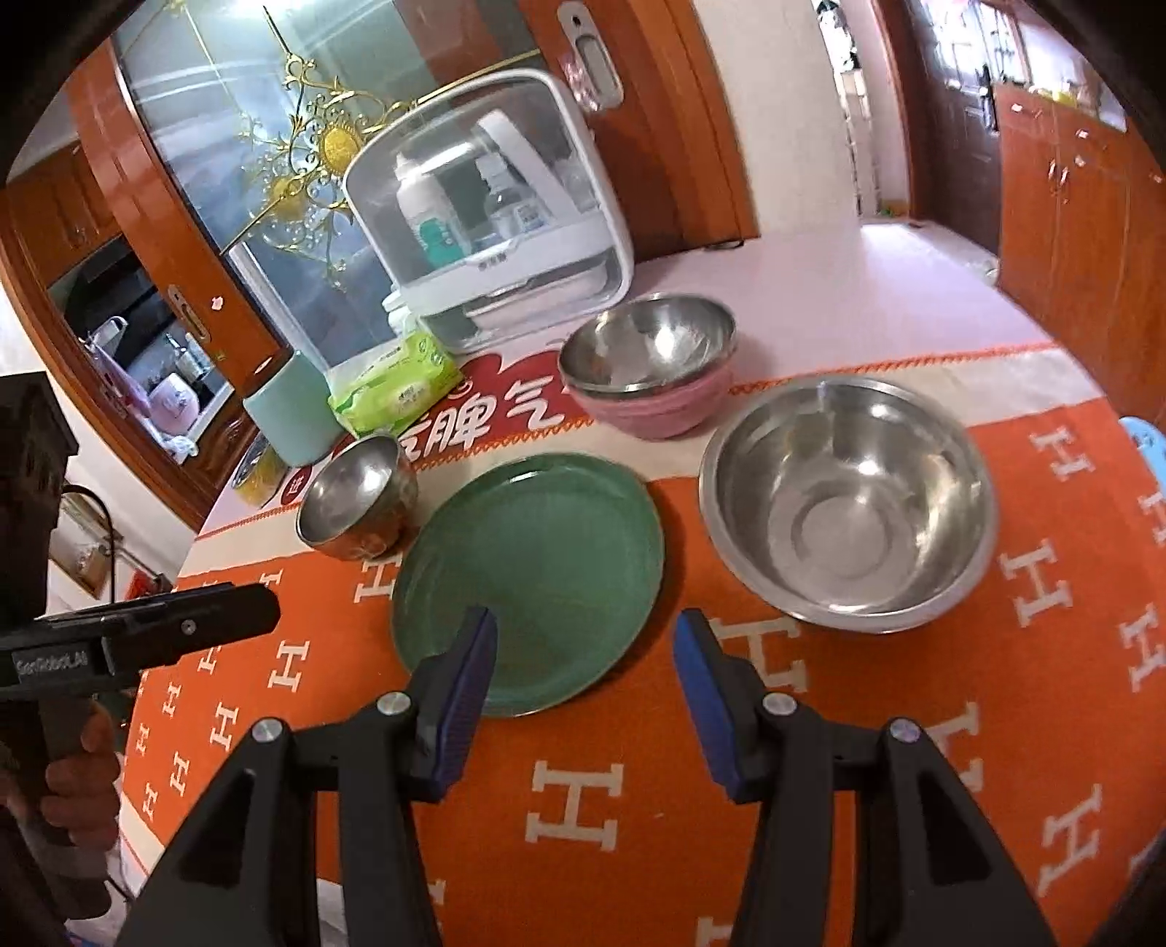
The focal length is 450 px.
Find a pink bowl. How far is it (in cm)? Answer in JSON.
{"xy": [674, 412], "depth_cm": 25.5}
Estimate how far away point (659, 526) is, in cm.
23.4
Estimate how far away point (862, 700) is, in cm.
15.9
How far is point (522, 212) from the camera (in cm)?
38.0
